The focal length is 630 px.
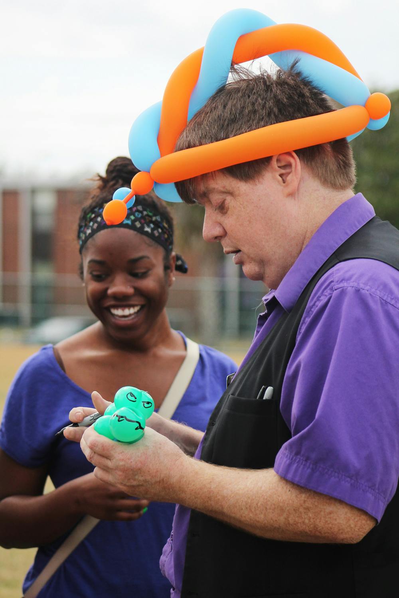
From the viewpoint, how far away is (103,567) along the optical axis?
8.50 ft

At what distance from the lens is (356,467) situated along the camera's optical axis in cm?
137

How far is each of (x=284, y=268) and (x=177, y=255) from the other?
1.47 m

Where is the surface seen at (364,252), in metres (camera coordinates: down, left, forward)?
(-0.12, -0.42, 1.60)

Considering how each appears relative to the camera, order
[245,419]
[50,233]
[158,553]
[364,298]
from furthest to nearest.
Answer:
[50,233] → [158,553] → [245,419] → [364,298]

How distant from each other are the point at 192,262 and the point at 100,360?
30.3m

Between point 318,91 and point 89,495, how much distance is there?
67.5 inches

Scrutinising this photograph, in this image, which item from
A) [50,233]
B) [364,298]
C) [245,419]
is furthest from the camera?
[50,233]

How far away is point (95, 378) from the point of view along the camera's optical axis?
2.87 m

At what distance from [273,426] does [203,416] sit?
123 centimetres

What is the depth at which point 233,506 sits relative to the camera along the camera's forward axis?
1541 millimetres

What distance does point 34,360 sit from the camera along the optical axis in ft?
9.21

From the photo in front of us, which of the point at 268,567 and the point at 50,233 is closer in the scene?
the point at 268,567

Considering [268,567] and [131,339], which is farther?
[131,339]

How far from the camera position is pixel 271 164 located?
67.3 inches

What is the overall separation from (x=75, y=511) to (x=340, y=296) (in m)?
1.59

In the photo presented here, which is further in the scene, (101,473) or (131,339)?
(131,339)

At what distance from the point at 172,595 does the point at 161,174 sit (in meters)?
1.31

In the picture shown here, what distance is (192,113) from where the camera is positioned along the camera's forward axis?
1970mm

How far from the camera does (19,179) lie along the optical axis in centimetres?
3750

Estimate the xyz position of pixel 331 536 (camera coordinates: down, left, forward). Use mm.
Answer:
(541, -302, 1433)

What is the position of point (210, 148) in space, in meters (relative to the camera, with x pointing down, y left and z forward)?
(-0.41, -0.03, 1.72)

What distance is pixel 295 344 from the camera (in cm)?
163
